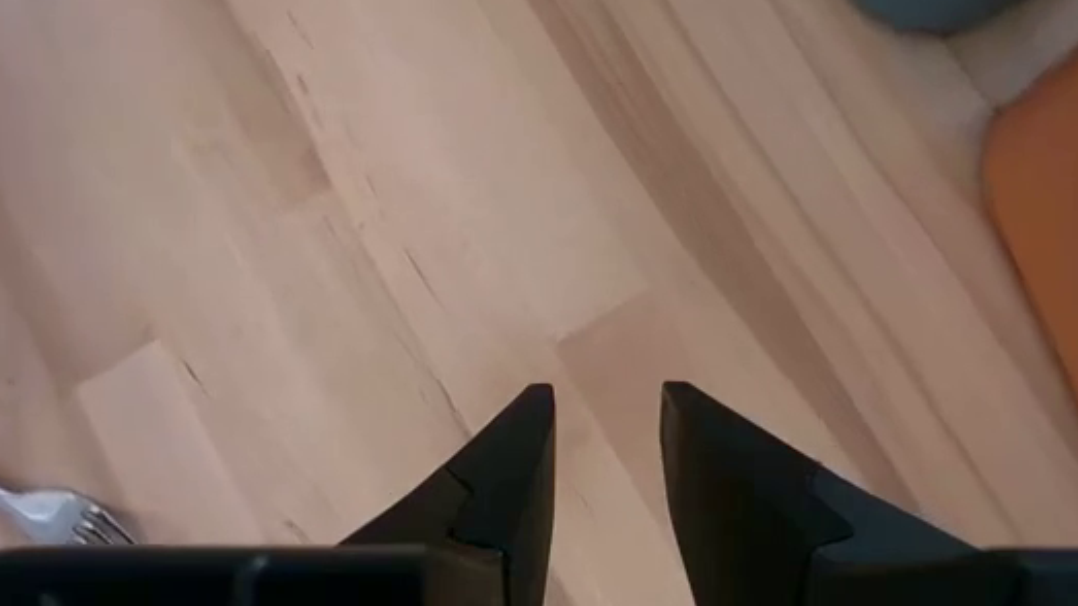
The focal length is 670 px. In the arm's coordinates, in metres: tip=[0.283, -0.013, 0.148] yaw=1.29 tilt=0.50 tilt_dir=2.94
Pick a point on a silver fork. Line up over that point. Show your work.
Silver fork: at (58, 516)
Going straight down, the gripper lands at: (592, 392)
Gap right in the image ≈ -0.211 m
Gap up in the image ≈ -0.051 m
Image right, in the arm's axes = (cos(yaw), sin(yaw)) = (cos(1.29), sin(1.29)) = (0.277, 0.961)
Image up, in the arm's axes = (-sin(yaw), cos(yaw)) = (-0.961, 0.277)
Move = gap right × image right + gap up × image up = -0.211 × (0.277, 0.961) + (-0.051) × (-0.961, 0.277) = (-0.009, -0.217) m
Target = tip + move = (0.283, -0.013) + (-0.009, -0.217) = (0.274, -0.230) m
Length of the move = √((-0.009)² + (-0.217)²) = 0.217 m
Lined up already (within 0.02 m)? 0.217 ≥ 0.02, so no
